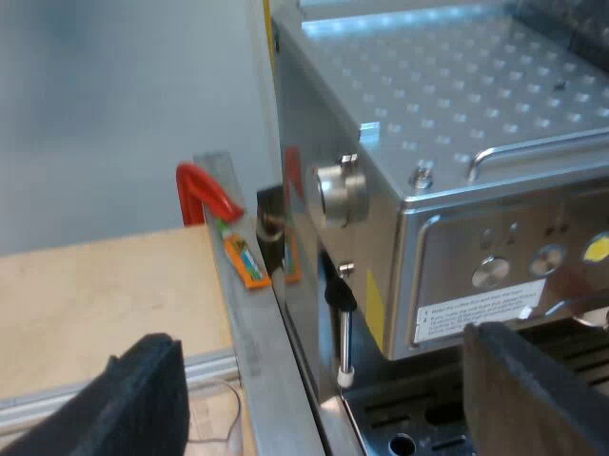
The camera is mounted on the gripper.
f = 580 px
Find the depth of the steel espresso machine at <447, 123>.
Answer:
About 11.4 in
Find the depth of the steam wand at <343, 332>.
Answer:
About 16.9 in
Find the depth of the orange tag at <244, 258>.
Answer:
About 23.9 in
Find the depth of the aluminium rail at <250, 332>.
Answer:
About 21.4 in
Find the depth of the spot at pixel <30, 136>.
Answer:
About 45.5 in
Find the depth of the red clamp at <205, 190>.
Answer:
About 27.4 in
